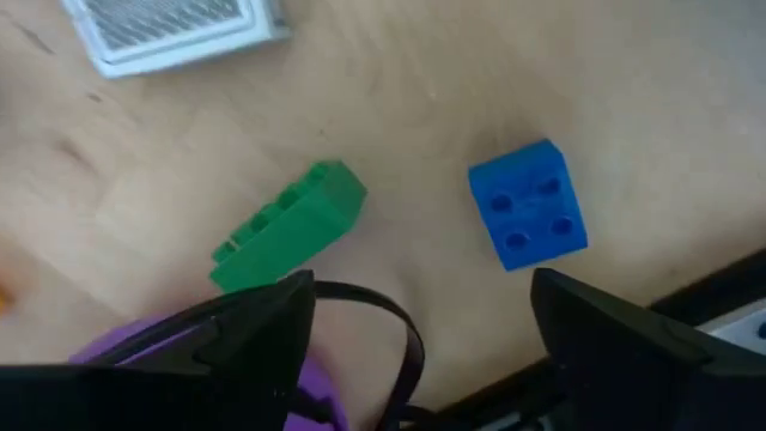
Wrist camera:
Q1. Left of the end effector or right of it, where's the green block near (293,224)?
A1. left

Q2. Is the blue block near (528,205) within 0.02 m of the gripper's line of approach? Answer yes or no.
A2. no

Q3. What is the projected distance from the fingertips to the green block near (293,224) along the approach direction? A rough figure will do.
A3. 0.04 m

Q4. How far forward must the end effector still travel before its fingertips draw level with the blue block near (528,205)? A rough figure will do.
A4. 0.04 m

